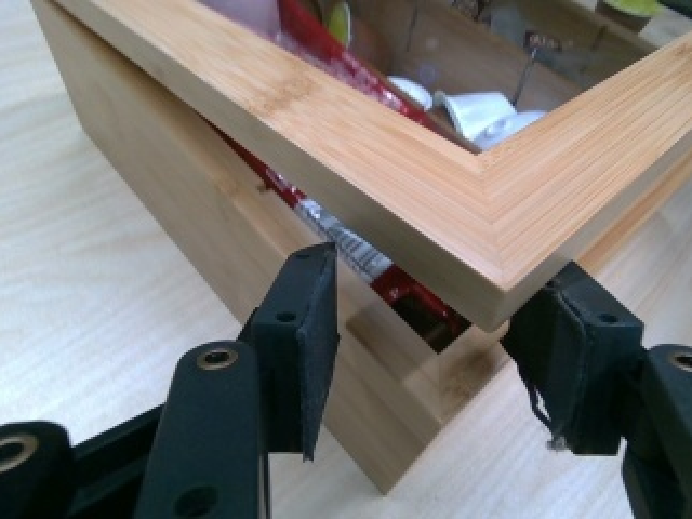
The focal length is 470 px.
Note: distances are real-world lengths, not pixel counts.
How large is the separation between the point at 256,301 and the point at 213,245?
26 millimetres

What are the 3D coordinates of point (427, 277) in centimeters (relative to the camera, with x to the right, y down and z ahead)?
(1.4, 0.3, 8.0)

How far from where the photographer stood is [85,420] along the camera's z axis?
0.166m

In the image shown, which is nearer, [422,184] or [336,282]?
[422,184]

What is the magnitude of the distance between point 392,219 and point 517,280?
22 mm

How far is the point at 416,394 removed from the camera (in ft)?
0.339

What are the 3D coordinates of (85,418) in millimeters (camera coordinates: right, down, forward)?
(-88, 54, 166)

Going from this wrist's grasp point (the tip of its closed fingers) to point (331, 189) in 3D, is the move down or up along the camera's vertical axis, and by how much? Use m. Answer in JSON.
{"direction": "up", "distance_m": 0.020}

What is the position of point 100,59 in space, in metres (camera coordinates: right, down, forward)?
(-0.085, -0.069, 0.169)

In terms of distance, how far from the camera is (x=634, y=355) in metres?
0.069

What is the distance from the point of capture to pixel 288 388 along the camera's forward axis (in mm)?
76

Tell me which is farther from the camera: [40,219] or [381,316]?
[40,219]

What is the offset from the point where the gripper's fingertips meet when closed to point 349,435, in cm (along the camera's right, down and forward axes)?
(-1.8, 5.1, 4.3)

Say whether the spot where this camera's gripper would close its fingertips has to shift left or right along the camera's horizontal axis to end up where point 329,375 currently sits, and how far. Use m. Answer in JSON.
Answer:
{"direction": "left", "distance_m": 0.023}

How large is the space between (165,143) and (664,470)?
15.2cm

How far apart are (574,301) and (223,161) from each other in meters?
0.105

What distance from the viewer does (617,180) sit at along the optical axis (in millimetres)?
84

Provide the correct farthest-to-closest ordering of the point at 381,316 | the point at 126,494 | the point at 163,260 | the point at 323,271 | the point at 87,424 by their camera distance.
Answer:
1. the point at 163,260
2. the point at 87,424
3. the point at 381,316
4. the point at 323,271
5. the point at 126,494

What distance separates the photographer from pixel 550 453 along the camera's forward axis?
6.72 inches

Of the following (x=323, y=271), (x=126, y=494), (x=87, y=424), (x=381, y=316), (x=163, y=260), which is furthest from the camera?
(x=163, y=260)

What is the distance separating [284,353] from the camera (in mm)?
74

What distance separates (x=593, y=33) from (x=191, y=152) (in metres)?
0.214

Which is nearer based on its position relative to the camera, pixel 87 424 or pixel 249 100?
pixel 249 100

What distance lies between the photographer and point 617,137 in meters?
0.092

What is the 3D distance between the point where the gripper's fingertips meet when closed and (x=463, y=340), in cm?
1.5

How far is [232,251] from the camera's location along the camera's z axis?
15.5 centimetres

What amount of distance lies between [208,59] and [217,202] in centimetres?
4.4
